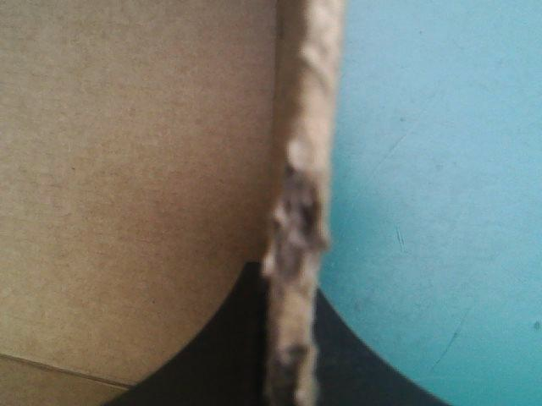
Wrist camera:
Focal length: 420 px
(1) Work out how far the spot at pixel (x=227, y=380) is from the camera's viewpoint. I need it in centimetres. Format: JSON
Solution: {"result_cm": 6.6}
(2) Does the gap between the lens and the spot at pixel (x=539, y=75) exceed 10cm? Format: JSON
Solution: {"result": true}
(3) What distance is there between the spot at pixel (x=251, y=288) and the spot at pixel (x=364, y=387) (centimetres)? Format: JSON
Solution: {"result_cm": 4.2}
(4) Judging by depth only, is the spot at pixel (x=333, y=364) nearer to the viewer than the spot at pixel (x=251, y=288)? Format: JSON
Solution: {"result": true}
(5) Tell me the distance from the viewpoint to the spot at pixel (x=364, y=387). I need it in centimetres. Format: JSON
Solution: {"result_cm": 6.4}
